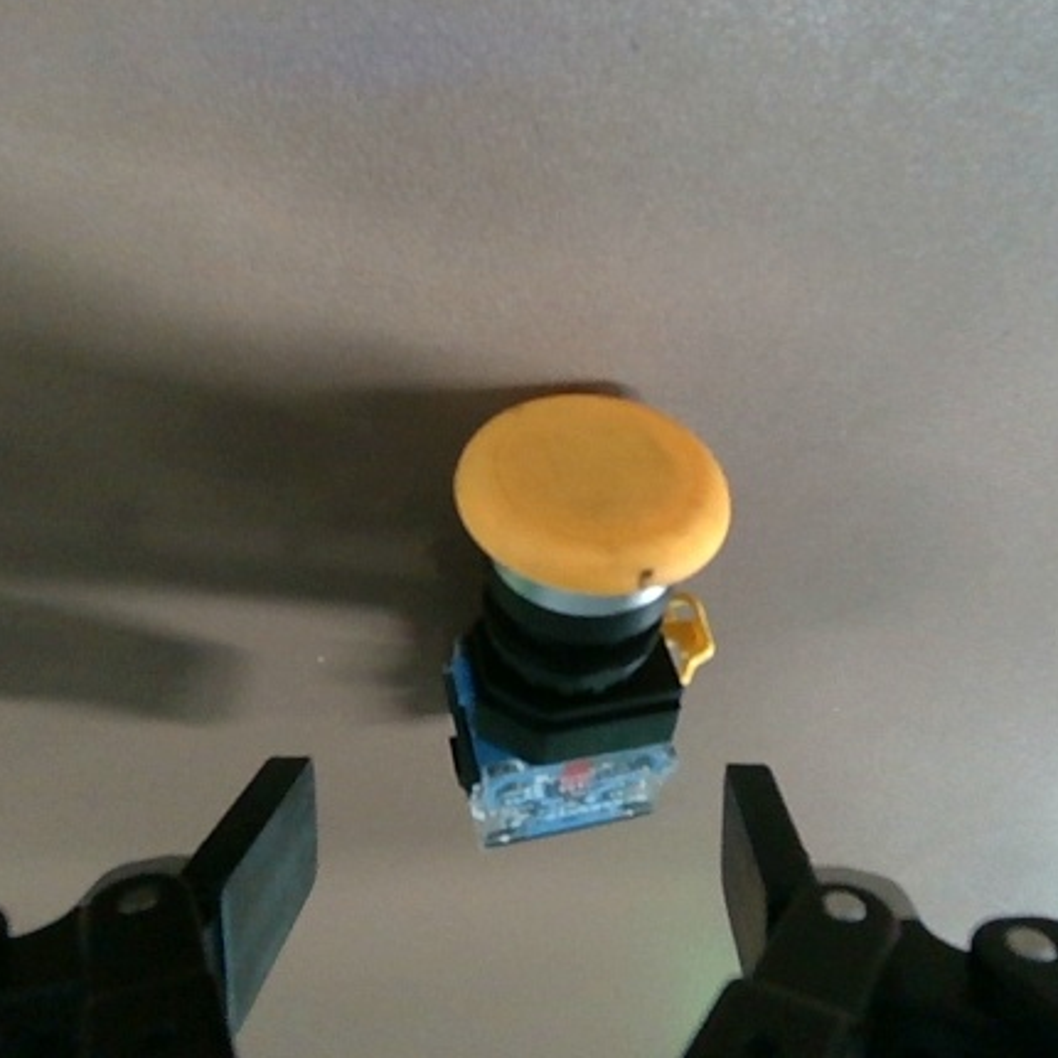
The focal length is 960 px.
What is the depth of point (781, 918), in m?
0.11
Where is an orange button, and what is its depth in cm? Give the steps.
Position in the image: (589, 493)
Endpoints: (456, 494), (727, 494)
Size in pixels = 727 - 456 = 271 px
Real size ≈ 3.7 cm
Distance = focal length * real size / size in pixels = 960 * 3.7 / 271 = 13.1 cm
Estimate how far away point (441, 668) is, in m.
0.18
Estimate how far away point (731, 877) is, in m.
0.15
